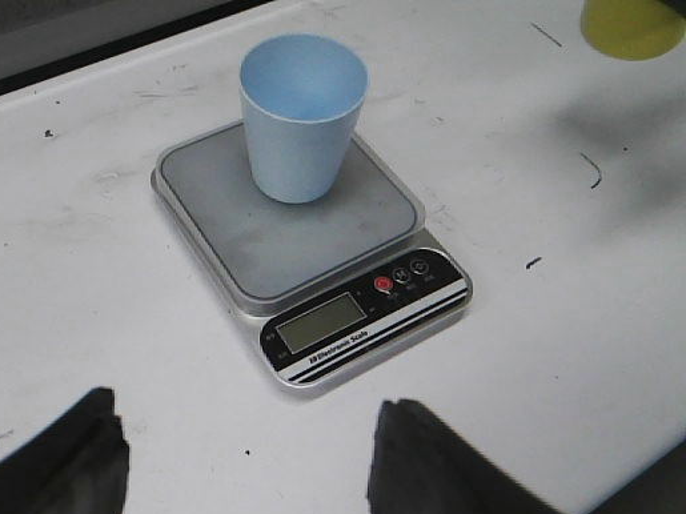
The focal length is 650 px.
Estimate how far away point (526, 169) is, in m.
0.505
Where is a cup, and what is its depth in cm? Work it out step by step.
Location: (303, 80)
Endpoints: (303, 33), (303, 201)
Size in the image = 201 − 33 = 168 px
Real size ≈ 10.1 cm
Distance from the camera = focal length × real size / size in the image = 650 × 10.1 / 168 = 39.1 cm
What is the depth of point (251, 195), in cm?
43.3
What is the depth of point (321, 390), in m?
0.397
